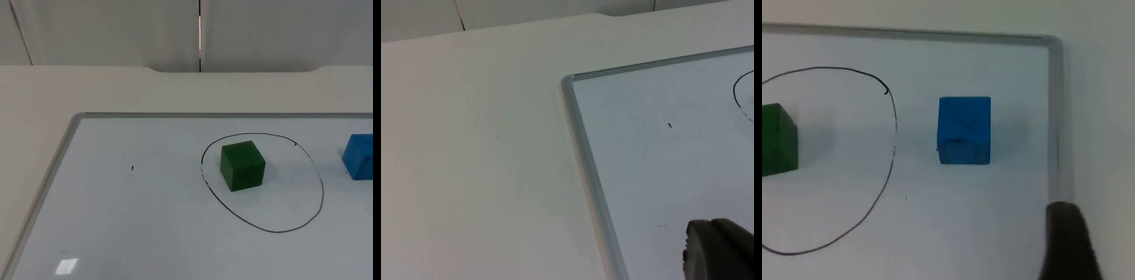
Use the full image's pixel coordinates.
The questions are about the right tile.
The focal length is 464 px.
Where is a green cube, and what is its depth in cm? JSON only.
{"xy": [770, 142], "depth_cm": 41.5}
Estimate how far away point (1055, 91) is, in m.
0.501
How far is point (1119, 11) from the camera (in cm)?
56.7
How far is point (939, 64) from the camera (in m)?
0.523
